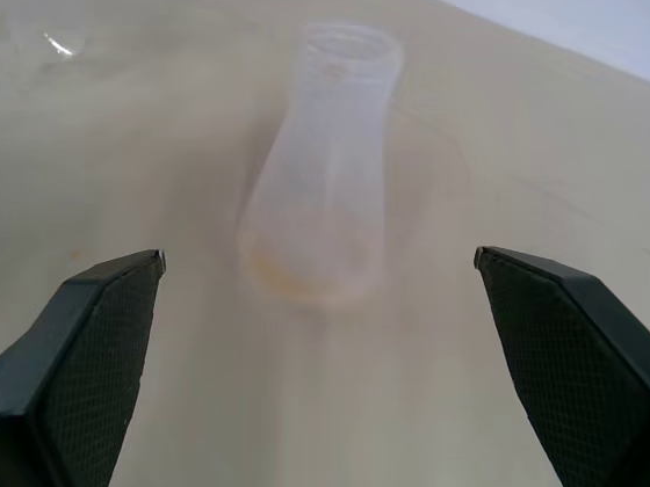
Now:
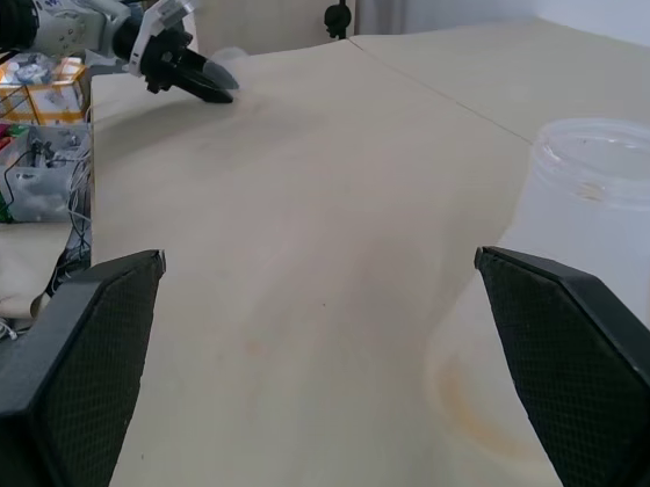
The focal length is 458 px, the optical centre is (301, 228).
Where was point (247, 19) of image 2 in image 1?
out of view
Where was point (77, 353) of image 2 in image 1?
on the gripper
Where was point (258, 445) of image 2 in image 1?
hidden
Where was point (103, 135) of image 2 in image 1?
out of view
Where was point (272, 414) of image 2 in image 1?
hidden
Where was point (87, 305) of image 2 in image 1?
on the gripper
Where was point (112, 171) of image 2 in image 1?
out of view
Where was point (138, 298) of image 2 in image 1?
on the gripper
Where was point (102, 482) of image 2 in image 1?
on the gripper
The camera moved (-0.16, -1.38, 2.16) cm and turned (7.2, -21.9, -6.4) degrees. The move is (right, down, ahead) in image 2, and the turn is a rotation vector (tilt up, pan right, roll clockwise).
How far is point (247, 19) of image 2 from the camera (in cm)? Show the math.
Match in image 1: out of view, so can't triangulate
Estimated depth ~ 92.4 cm
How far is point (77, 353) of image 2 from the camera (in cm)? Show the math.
Match in image 1: it moves with the camera, so can't triangulate
Estimated depth ~ 6.2 cm
